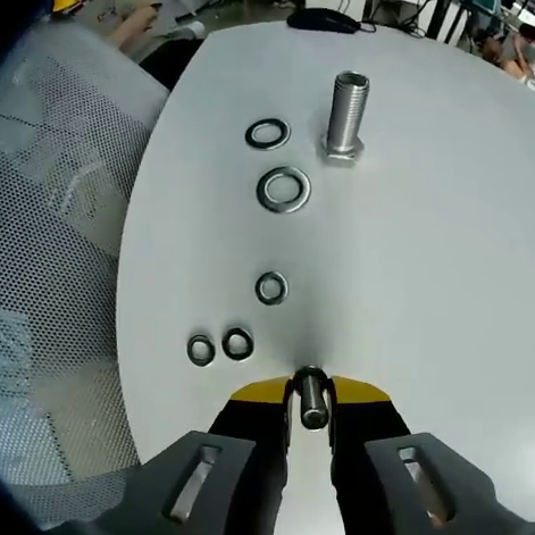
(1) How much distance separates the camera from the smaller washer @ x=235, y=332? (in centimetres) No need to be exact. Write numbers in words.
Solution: Fourteen centimetres.
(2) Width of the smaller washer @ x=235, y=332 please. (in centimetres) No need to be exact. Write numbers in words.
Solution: Two centimetres.
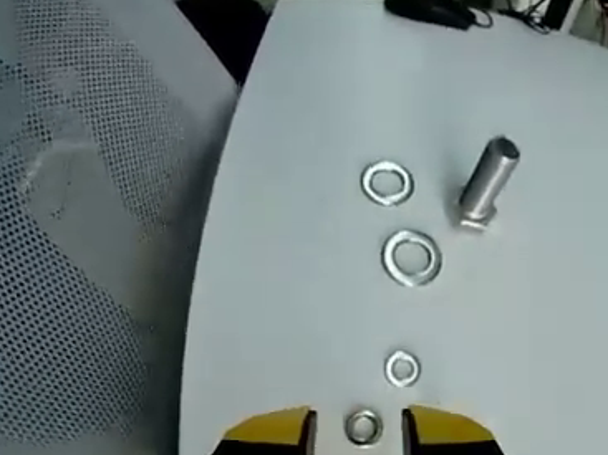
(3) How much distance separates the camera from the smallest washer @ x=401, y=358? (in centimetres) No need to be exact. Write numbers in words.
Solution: Eighteen centimetres.
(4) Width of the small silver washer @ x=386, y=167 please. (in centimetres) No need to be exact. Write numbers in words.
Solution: Three centimetres.
